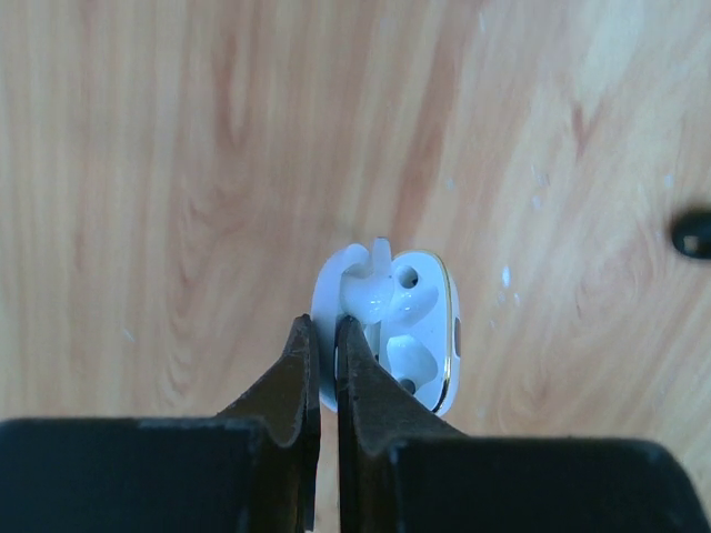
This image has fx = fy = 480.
What's the depth to pixel (629,288)? Report lengths in centimeters. Just the number.
Answer:
23.2
For this image, is pixel (382,406) less than 5 cm away from the camera?
Answer:
no
Tell me if pixel (547,389) is beyond 20 cm from the camera.
Answer:
yes
Not the pixel distance, the real one: how far is pixel (382,406) from pixel (629,288)? Report lengths in centimeters. Just the number.
Answer:
19.6
